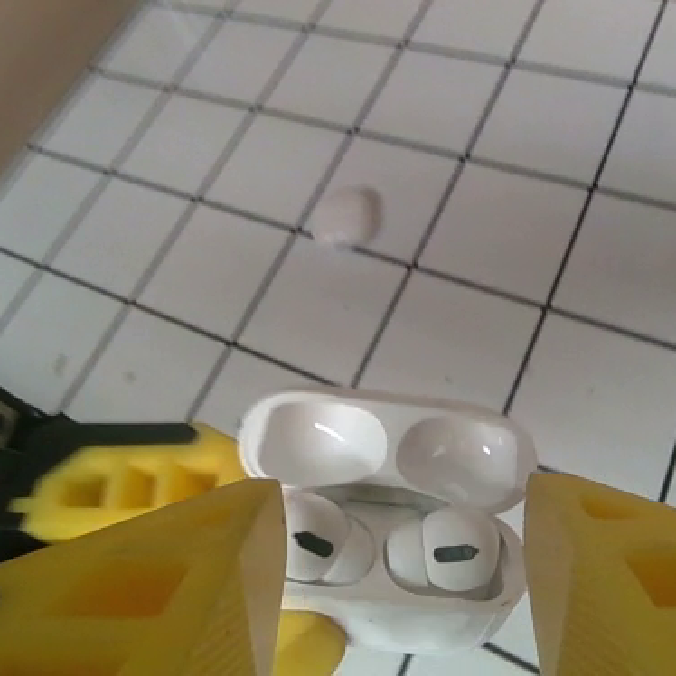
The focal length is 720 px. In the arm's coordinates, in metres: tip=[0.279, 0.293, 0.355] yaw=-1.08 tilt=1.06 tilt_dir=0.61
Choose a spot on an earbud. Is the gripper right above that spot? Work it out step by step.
Earbud: at (329, 544)
Going straight down, the gripper lands at: (458, 572)
Gap right in the image ≈ -0.021 m
Gap up in the image ≈ 0.005 m
Image right, in the arm's axes = (cos(yaw), sin(yaw)) = (cos(-1.08), sin(-1.08)) = (0.471, -0.882)
Image up, in the arm's axes = (-sin(yaw), cos(yaw)) = (0.882, 0.471)
Move = gap right * image right + gap up * image up = -0.021 * (0.471, -0.882) + 0.005 * (0.882, 0.471) = (-0.005, 0.021) m
Goal = tip + move = (0.279, 0.293) + (-0.005, 0.021) = (0.274, 0.314) m
Distance to move = sqrt((-0.005)^2 + 0.021^2) = 0.022 m
Lined up (within 0.02 m)? 0.022 >= 0.02, so no
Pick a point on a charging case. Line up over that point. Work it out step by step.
Charging case: at (394, 458)
Going straight down, the gripper lands at: (458, 572)
Gap right in the image ≈ -0.011 m
Gap up in the image ≈ 0.020 m
Image right, in the arm's axes = (cos(yaw), sin(yaw)) = (cos(-1.08), sin(-1.08)) = (0.471, -0.882)
Image up, in the arm's axes = (-sin(yaw), cos(yaw)) = (0.882, 0.471)
Move = gap right * image right + gap up * image up = -0.011 * (0.471, -0.882) + 0.020 * (0.882, 0.471) = (0.012, 0.019) m
Goal = tip + move = (0.279, 0.293) + (0.012, 0.019) = (0.291, 0.312) m
Distance to move = sqrt(0.012^2 + 0.019^2) = 0.022 m
Lined up already (within 0.02 m)? 0.022 >= 0.02, so no
